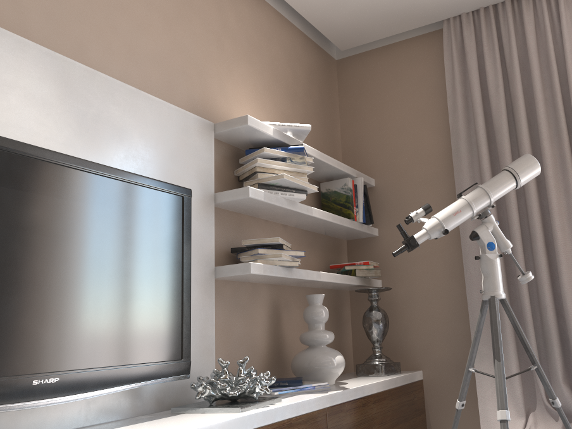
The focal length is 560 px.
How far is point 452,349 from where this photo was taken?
10.2 feet

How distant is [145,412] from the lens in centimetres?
203

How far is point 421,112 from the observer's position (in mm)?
3461

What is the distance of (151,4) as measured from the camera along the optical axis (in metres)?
2.42

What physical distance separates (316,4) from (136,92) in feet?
4.82

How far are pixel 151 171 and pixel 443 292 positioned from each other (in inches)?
72.7

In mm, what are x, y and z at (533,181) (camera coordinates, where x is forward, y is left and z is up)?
(2848, -1324, 178)

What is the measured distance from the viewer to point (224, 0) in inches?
113

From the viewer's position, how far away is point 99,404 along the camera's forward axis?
1882 millimetres

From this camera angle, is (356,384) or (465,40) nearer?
(356,384)

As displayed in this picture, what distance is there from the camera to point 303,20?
140 inches

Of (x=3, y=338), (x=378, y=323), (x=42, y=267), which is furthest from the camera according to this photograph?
(x=378, y=323)

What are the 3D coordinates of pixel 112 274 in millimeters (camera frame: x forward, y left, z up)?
(1826, 538, -187)

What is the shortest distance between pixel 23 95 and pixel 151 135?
511mm

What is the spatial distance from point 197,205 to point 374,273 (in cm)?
126

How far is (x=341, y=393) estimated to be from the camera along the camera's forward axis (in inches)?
93.6

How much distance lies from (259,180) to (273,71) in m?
0.86

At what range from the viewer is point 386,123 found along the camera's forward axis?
359 cm

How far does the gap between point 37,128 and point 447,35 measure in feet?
8.11

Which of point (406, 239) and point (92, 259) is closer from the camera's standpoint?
point (92, 259)

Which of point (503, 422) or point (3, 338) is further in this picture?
point (503, 422)

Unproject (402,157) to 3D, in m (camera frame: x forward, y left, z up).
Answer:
(3.49, -0.74, 0.37)

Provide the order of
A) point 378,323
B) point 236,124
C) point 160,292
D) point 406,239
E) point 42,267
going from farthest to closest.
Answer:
point 378,323, point 236,124, point 406,239, point 160,292, point 42,267
